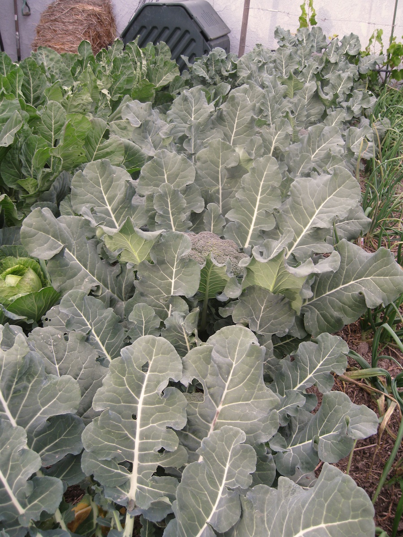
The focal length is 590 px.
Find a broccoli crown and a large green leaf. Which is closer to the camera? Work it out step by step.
Broccoli crown: at (215, 249), depth ≈ 136.0 cm
Large green leaf: at (137, 426), depth ≈ 105.0 cm
Compare the depths: 105.0 < 136.0
Closer to the camera: large green leaf
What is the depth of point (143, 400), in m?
1.052
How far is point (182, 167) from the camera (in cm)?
150.2
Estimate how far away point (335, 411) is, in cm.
115.9
